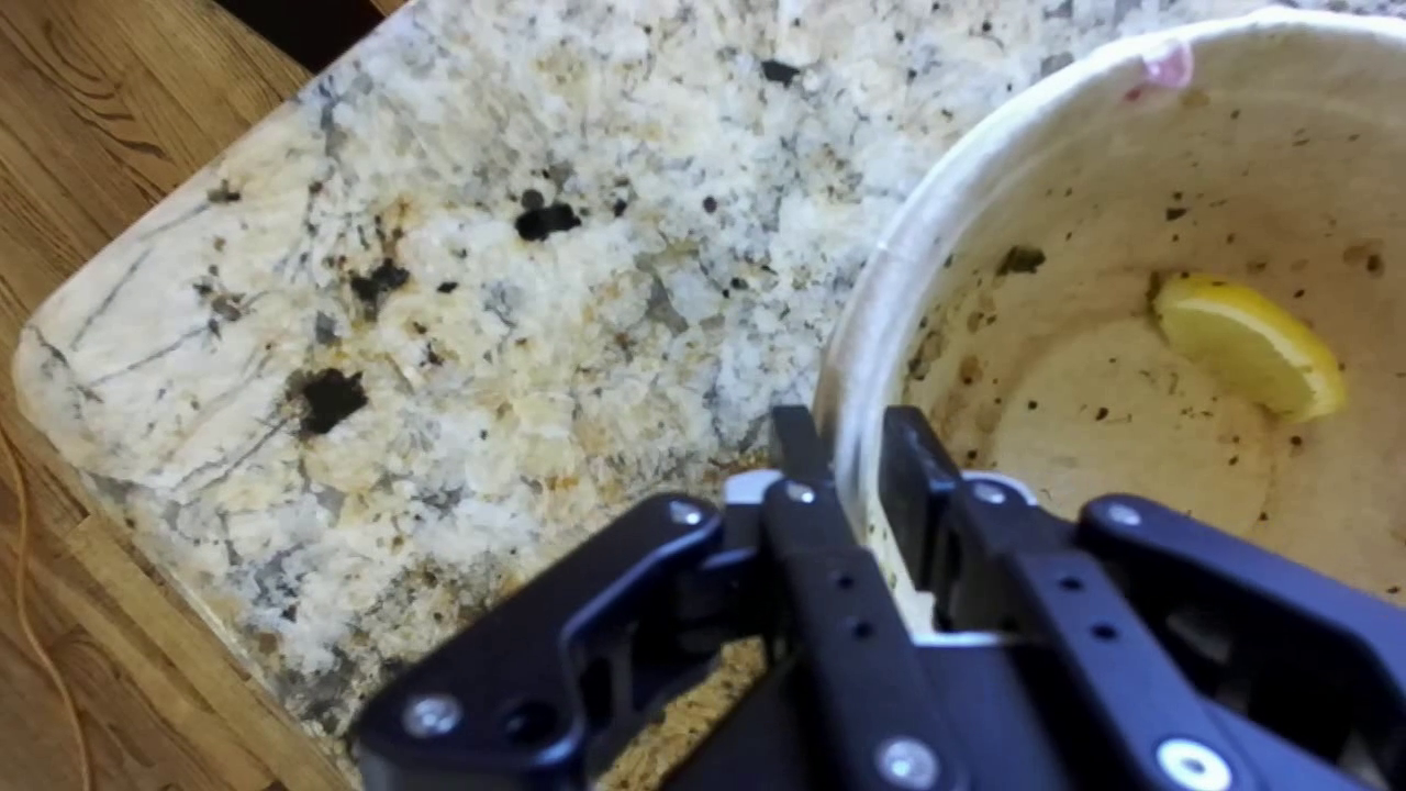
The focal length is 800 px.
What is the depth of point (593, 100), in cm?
22.3
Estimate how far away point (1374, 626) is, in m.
0.10
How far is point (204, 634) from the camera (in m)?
1.15
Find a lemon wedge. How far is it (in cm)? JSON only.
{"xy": [1251, 349], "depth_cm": 20.6}
